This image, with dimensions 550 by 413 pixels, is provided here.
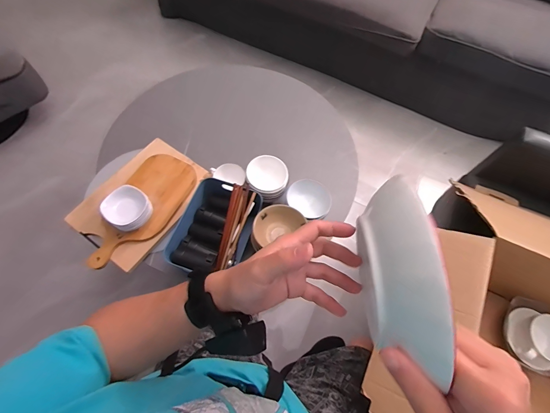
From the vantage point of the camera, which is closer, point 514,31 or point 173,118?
point 173,118

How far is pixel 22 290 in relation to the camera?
1.266m

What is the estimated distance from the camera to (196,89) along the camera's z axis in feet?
3.144

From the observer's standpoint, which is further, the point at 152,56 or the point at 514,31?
the point at 152,56

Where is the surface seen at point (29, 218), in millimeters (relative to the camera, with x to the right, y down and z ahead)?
(-1105, 53, 1316)

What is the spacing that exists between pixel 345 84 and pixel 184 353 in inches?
65.47

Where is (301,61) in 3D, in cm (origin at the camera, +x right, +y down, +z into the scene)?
(17.0, -94.3, 190.3)

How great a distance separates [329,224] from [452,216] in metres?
0.894

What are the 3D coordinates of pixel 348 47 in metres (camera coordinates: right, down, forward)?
(0.425, -0.913, 1.686)

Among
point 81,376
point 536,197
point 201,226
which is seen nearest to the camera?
point 81,376

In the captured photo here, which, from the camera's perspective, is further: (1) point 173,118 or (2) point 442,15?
(2) point 442,15

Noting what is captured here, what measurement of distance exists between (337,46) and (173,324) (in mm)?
1831

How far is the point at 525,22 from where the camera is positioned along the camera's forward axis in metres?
1.375

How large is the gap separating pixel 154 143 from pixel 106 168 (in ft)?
0.518

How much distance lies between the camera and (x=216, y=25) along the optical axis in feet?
6.061

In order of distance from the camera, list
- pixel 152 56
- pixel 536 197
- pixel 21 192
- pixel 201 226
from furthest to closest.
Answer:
1. pixel 152 56
2. pixel 21 192
3. pixel 536 197
4. pixel 201 226

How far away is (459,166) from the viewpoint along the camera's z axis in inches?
56.85

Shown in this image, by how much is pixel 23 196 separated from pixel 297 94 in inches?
50.79

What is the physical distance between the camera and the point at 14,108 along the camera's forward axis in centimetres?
125.2

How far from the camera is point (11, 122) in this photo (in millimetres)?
1307

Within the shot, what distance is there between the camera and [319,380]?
608 millimetres

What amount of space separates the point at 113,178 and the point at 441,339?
85.9 cm

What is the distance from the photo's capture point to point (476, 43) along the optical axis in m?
1.234
